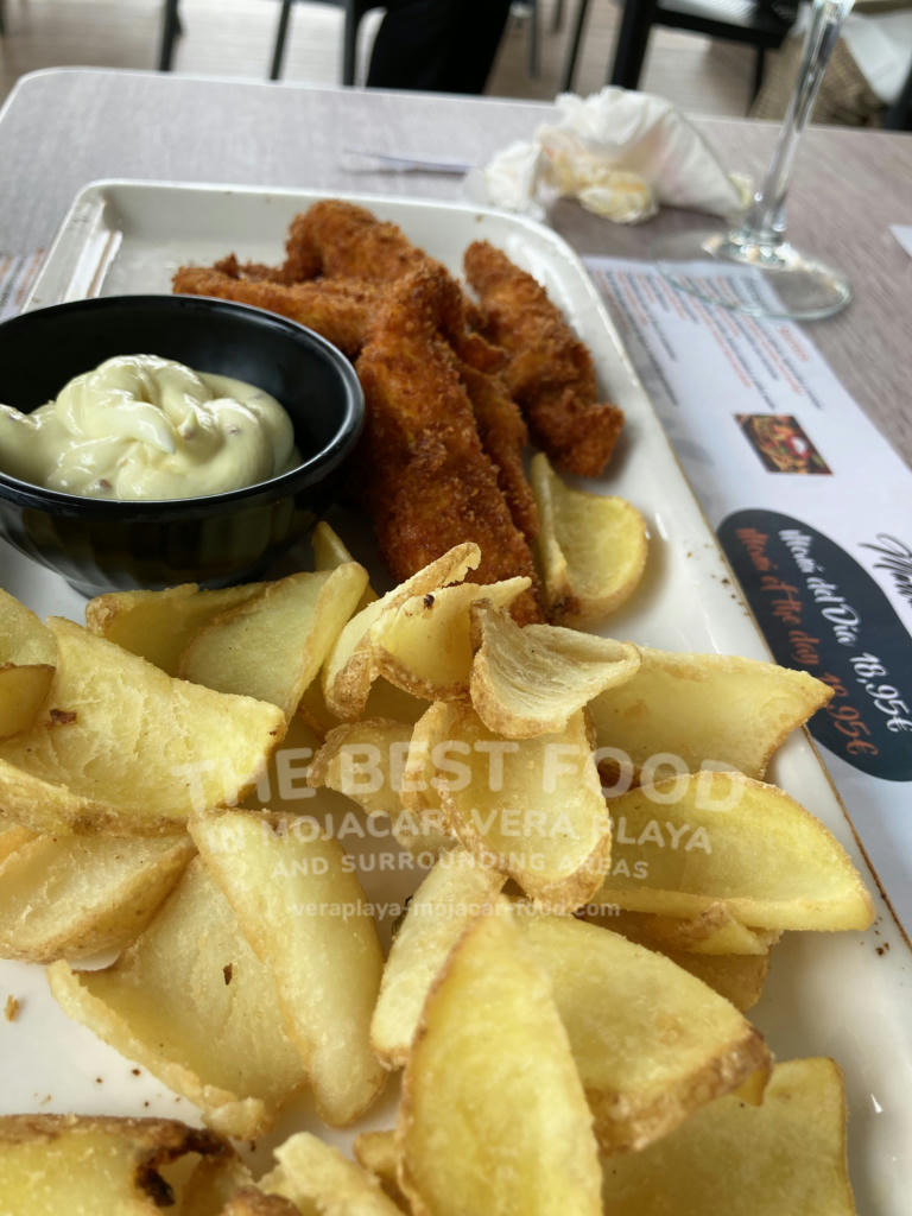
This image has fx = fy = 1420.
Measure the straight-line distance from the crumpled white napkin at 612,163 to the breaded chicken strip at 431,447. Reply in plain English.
distance from the crumpled white napkin at 612,163 to the breaded chicken strip at 431,447 is roughly 10.2 inches
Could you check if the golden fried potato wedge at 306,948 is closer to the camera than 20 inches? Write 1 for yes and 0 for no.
1
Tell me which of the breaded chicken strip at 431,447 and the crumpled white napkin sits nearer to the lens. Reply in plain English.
Of the breaded chicken strip at 431,447 and the crumpled white napkin, the shallower in depth is the breaded chicken strip.
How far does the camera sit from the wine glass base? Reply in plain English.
From where the picture was taken, the wine glass base is about 21.5 inches away.
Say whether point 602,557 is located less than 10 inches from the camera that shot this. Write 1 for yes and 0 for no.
0
